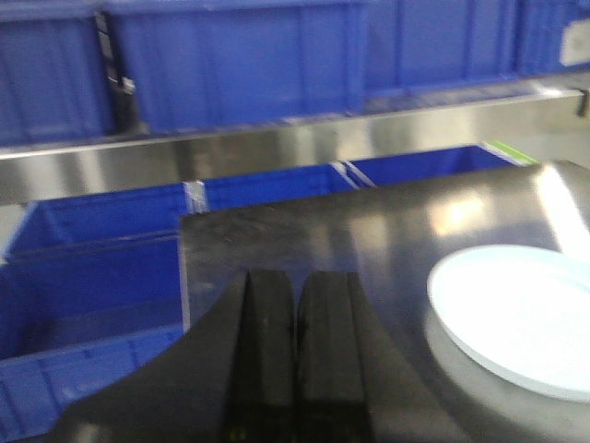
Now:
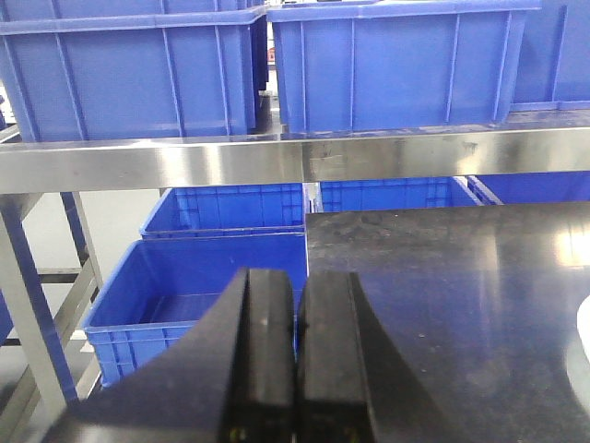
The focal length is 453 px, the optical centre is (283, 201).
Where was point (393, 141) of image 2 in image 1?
[259, 135]
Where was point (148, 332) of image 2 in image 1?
[22, 366]
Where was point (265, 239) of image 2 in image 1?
[148, 246]
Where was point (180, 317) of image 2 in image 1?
[59, 344]
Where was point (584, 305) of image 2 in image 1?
[433, 274]
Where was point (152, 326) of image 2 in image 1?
[25, 359]
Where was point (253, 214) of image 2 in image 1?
[135, 221]
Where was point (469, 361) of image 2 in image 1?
hidden
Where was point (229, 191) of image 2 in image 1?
[104, 199]
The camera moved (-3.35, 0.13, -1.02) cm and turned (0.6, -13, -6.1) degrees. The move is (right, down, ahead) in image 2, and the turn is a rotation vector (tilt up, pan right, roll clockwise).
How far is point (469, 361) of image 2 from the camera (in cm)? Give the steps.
In image 1: hidden, so can't triangulate
Estimated depth ≈ 36.4 cm
